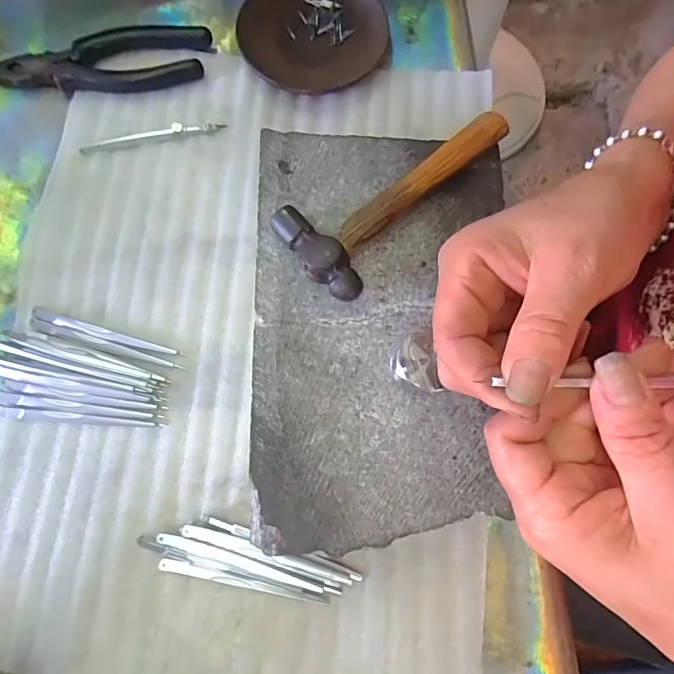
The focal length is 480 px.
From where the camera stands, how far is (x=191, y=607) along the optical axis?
0.281 metres

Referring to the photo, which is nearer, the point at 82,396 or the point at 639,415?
the point at 639,415

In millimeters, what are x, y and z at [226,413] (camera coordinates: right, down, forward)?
(-73, 50, 311)

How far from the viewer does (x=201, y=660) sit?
0.275 metres

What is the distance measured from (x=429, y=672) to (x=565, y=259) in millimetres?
242

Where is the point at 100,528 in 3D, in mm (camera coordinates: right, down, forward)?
(-146, 118, 288)

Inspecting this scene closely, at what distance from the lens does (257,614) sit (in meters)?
0.281

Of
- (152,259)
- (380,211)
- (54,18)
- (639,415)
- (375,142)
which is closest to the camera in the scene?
(639,415)

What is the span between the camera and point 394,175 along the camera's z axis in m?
0.299

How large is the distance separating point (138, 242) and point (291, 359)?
0.160 metres

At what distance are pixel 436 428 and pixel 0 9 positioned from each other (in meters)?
0.481

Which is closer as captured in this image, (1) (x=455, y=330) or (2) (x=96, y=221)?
(1) (x=455, y=330)

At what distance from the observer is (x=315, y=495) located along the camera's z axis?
247 millimetres

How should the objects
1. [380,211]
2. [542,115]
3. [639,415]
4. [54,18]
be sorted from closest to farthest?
[639,415] → [380,211] → [54,18] → [542,115]

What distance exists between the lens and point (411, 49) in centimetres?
39.3

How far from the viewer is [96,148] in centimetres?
35.9

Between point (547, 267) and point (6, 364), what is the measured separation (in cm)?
32.3

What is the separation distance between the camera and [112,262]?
1.097ft

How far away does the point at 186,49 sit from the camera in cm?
38.3

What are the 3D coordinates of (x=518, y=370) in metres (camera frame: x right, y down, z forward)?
(0.066, 0.012, 0.174)

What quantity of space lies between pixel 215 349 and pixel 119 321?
2.71 inches

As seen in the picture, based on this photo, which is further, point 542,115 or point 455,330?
point 542,115

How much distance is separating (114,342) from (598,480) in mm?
289
